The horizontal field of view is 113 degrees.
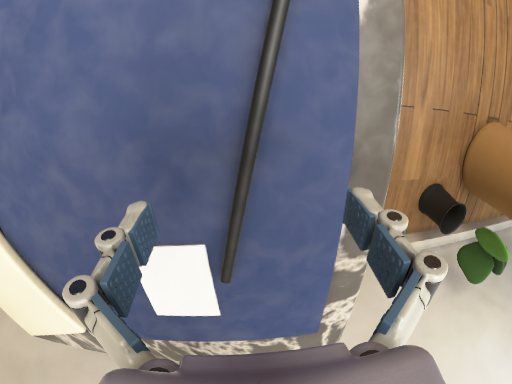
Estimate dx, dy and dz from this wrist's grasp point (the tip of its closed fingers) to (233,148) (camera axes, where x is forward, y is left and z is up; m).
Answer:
(0.097, 0.018, 0.051)

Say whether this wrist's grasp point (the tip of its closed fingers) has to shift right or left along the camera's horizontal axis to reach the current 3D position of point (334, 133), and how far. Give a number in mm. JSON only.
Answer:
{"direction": "right", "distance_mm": 77}

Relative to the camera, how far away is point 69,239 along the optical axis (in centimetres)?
27.6

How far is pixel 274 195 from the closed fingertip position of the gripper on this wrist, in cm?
12.5

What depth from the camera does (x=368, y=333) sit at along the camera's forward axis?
986 millimetres

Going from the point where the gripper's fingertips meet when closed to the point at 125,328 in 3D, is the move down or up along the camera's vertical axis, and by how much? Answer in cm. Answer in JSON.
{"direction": "down", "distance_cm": 3.0}

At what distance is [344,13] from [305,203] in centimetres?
19.2

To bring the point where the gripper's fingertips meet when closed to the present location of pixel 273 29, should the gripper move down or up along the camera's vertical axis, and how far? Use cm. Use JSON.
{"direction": "up", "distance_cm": 13.8}

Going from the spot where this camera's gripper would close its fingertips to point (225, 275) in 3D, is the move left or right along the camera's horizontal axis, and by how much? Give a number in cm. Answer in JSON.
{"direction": "left", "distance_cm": 3.3}

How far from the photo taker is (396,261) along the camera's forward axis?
8.8cm

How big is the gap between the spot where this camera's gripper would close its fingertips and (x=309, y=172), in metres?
0.130

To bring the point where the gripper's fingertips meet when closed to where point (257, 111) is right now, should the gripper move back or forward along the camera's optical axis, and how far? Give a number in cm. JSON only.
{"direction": "forward", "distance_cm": 6.8}

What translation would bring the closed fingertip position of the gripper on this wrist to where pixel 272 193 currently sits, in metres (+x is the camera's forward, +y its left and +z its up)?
(0.122, -0.020, 0.009)

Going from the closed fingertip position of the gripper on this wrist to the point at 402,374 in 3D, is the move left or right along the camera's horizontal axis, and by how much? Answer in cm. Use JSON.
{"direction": "right", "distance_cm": 3.2}

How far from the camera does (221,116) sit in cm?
22.1

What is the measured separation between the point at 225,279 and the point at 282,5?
0.948ft

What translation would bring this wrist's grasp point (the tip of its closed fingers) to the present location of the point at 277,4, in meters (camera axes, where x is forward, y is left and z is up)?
(0.027, -0.020, 0.157)

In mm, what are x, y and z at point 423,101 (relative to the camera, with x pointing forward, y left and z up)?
(1063, -841, 454)

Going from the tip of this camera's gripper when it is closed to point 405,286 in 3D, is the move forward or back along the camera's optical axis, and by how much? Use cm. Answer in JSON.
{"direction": "back", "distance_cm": 6.6}
